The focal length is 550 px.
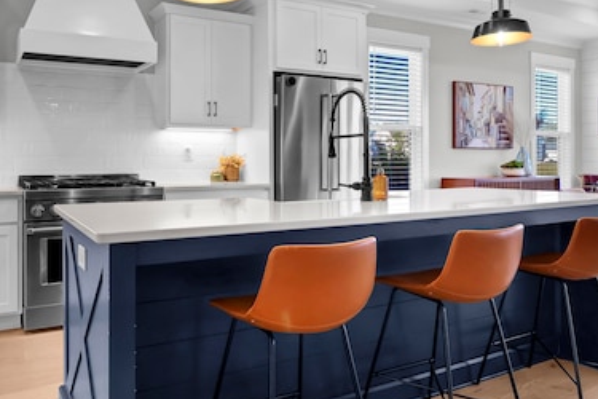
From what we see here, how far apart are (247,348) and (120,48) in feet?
8.54

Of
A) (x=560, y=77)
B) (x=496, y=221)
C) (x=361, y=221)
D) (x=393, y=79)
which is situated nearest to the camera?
(x=361, y=221)

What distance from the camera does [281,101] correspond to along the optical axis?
15.0ft

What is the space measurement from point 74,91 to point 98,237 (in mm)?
3088

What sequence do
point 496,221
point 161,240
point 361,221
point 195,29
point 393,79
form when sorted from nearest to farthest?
point 161,240 → point 361,221 → point 496,221 → point 195,29 → point 393,79

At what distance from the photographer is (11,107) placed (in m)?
4.03

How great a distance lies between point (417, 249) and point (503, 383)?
2.96 ft

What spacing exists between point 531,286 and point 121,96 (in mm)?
3300

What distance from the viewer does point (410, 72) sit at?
248 inches

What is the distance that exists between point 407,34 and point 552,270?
4.05 m

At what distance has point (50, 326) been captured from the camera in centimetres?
369

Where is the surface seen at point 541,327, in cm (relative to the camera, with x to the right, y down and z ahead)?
(138, 73, 338)

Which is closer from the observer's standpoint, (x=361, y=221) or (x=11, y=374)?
(x=361, y=221)

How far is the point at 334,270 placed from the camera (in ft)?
5.87

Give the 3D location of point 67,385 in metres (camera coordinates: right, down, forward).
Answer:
(-1.01, 0.81, 2.40)

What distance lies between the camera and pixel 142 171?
4612 mm

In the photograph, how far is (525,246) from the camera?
10.7 feet

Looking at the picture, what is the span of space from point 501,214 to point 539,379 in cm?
99

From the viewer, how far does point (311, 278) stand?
1757 mm

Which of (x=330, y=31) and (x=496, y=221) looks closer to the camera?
(x=496, y=221)

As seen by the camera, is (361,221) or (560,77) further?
(560,77)

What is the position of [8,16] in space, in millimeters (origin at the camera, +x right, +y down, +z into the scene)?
(-2220, -1394, 3986)

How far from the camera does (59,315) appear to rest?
373 centimetres
